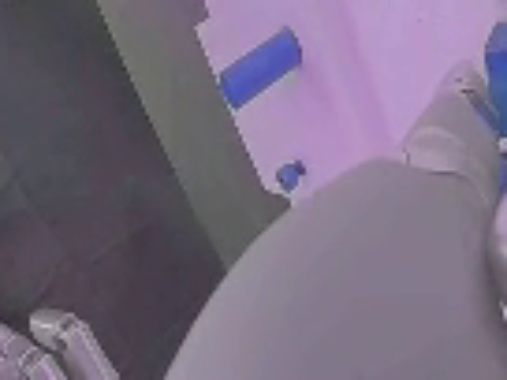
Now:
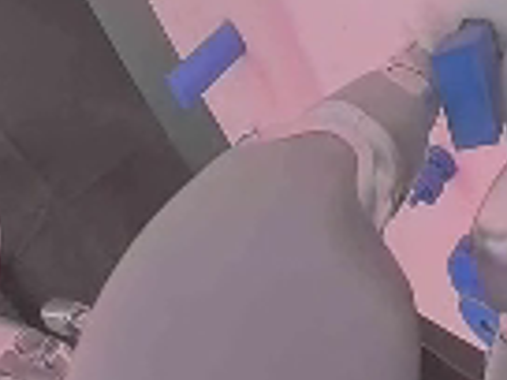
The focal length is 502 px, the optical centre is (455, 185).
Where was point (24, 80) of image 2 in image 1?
[45, 135]
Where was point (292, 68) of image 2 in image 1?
[351, 79]
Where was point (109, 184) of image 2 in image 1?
[122, 255]
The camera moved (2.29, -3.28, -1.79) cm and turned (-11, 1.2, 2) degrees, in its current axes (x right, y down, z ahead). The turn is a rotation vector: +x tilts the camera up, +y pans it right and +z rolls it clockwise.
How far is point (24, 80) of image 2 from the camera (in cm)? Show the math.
In image 1: (45, 135)
Lens distortion: too large to triangulate
Depth by eye ≈ 77.7 cm
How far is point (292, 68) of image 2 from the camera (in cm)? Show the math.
In image 1: (351, 79)
Lens distortion: too large to triangulate
Depth by eye ≈ 22.0 cm
